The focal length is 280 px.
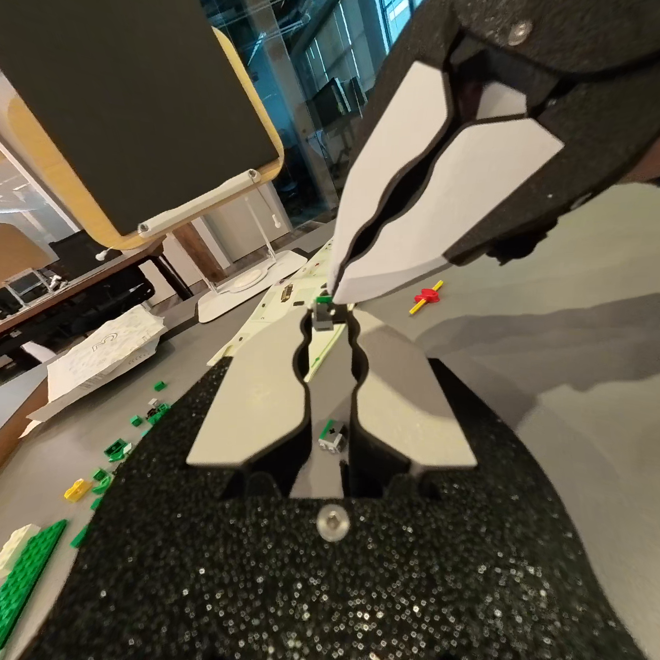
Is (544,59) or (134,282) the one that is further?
(134,282)

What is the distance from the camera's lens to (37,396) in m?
0.461

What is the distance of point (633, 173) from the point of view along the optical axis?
104mm

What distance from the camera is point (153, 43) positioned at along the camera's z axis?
1.340 ft

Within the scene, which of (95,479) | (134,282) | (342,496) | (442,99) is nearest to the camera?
(442,99)

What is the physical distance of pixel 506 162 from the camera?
8.3 cm

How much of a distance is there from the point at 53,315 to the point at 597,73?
2.125 m

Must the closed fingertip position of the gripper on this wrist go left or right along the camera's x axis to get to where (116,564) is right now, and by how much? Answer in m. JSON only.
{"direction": "left", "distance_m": 0.037}

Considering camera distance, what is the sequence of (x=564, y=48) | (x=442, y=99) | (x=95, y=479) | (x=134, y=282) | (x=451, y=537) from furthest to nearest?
(x=134, y=282)
(x=95, y=479)
(x=442, y=99)
(x=564, y=48)
(x=451, y=537)

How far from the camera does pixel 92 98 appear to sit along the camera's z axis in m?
0.400

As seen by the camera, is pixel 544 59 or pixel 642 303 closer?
pixel 544 59

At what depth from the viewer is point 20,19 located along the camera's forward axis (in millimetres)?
369

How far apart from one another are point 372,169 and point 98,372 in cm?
45.3

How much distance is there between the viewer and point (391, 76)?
105mm

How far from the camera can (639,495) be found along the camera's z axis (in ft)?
0.388

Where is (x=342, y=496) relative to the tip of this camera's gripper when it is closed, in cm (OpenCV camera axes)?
(0.7, 10.9, 2.2)

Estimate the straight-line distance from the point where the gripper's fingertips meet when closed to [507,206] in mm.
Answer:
85

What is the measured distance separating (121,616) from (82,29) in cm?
65.7

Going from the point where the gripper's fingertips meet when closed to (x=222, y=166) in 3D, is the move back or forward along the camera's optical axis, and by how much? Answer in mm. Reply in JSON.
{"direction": "forward", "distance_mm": 310}

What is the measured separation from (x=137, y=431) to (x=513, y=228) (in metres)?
0.376

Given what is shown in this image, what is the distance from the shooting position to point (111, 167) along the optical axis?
417 mm

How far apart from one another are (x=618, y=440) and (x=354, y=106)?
6176mm

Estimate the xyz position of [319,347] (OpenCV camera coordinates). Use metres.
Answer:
(-0.011, 0.018, 0.292)

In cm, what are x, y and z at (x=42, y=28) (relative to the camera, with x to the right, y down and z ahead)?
(-39.0, -40.9, 37.6)

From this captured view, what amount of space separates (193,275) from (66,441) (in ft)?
12.152

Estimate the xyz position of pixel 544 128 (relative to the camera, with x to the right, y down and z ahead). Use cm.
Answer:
(6.0, -5.7, 7.8)

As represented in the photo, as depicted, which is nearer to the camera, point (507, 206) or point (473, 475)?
point (473, 475)
